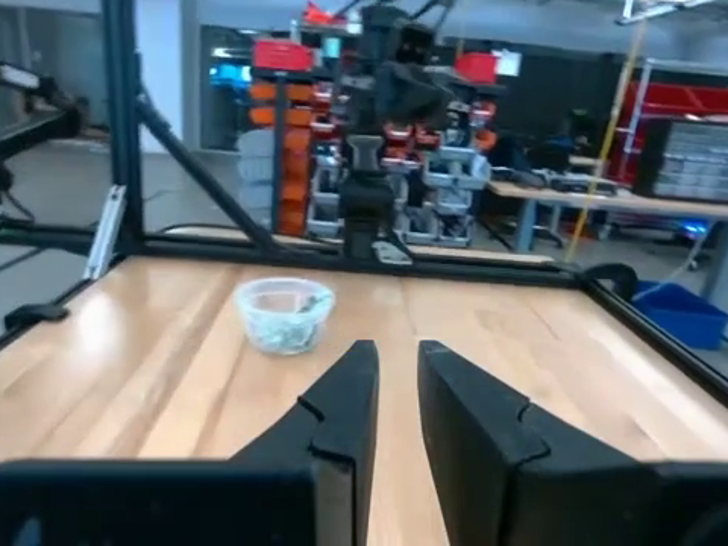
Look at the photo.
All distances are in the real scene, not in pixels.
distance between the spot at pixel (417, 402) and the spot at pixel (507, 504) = 40.5 centimetres
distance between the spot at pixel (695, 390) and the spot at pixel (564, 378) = 14.0 centimetres
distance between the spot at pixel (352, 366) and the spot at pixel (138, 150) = 72.7 centimetres
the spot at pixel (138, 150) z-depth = 70.7 centimetres
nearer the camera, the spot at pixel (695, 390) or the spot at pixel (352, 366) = the spot at pixel (352, 366)
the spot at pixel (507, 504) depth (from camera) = 6.1 centimetres
